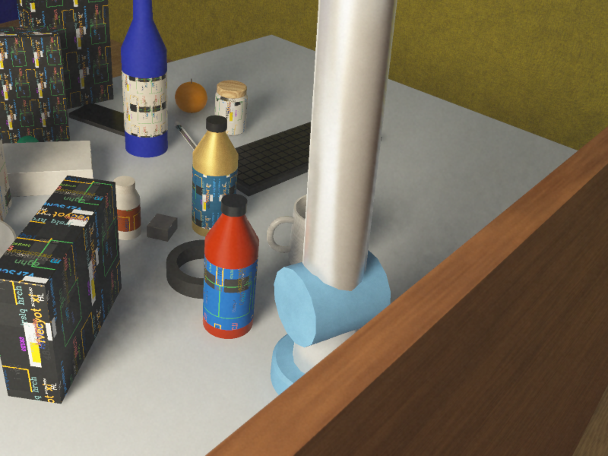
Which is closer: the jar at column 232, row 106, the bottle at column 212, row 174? The bottle
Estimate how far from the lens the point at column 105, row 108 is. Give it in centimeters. 135 centimetres
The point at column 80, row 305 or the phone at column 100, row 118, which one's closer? The point at column 80, row 305
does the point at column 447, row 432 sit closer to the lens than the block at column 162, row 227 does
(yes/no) Yes
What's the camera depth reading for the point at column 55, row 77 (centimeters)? 116 centimetres
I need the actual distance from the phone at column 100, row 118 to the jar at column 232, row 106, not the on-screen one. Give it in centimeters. 26 centimetres
